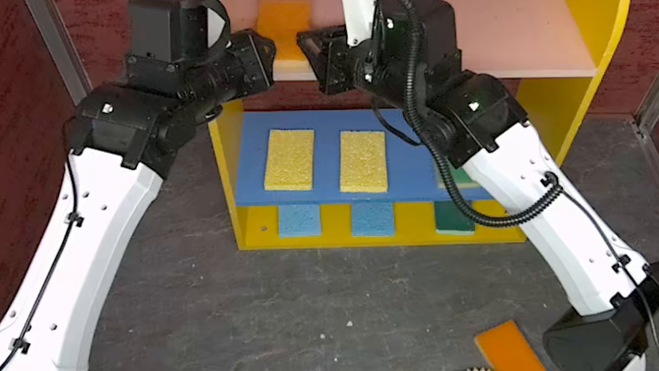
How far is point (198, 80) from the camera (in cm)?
55.3
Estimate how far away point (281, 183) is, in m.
0.923
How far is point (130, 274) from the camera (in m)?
0.991
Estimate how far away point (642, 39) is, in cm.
112.9
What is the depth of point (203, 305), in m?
0.961
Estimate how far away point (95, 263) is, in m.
0.445
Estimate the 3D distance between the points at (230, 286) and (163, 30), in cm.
58.8
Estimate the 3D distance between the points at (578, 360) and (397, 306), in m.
0.426
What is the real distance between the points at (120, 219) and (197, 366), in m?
0.505
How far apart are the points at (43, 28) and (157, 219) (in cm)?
41.3
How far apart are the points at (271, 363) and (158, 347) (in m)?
0.181
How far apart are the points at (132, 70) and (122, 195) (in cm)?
12.3
